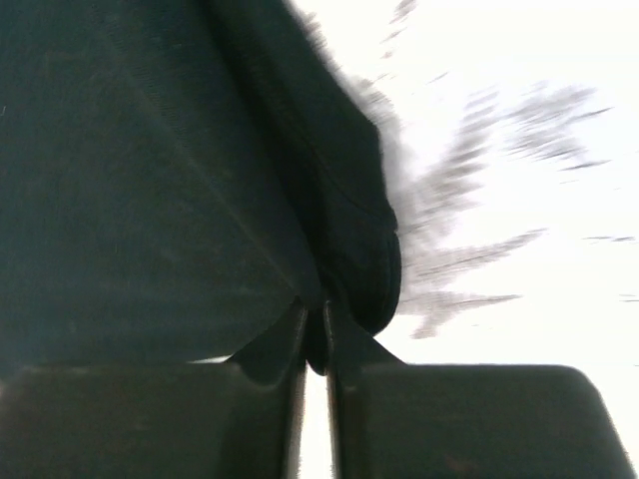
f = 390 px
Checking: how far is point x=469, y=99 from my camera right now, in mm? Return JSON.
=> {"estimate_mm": 102}
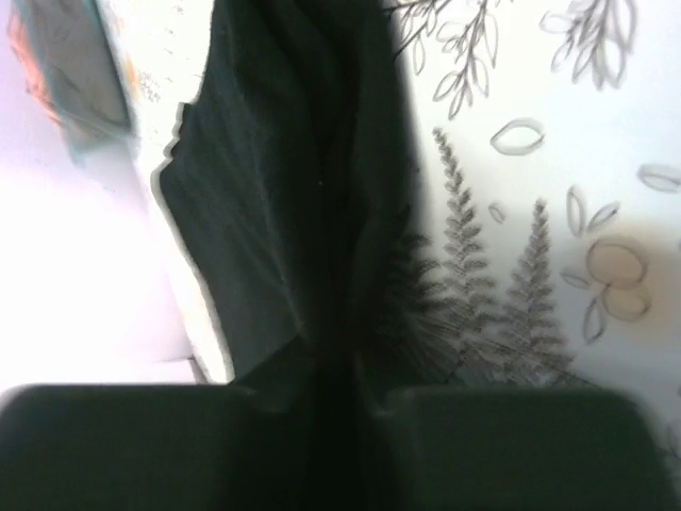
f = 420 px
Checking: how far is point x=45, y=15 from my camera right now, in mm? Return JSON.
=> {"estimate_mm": 445}
